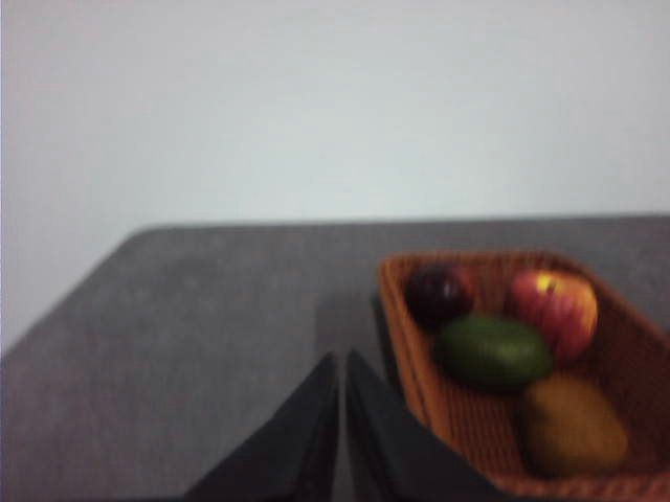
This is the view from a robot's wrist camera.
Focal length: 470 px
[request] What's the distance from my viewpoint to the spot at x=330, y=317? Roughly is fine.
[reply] 48 cm from the camera.
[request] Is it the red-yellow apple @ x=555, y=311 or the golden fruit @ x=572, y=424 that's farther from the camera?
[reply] The red-yellow apple is further.
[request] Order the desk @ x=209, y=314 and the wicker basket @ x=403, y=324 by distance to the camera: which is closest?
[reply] Going with the wicker basket.
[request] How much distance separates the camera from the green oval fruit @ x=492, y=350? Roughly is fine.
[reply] Approximately 34 cm.
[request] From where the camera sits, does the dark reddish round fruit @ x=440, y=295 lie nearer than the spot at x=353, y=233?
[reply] Yes
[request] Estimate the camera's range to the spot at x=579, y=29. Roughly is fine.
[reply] Its depth is about 65 cm.
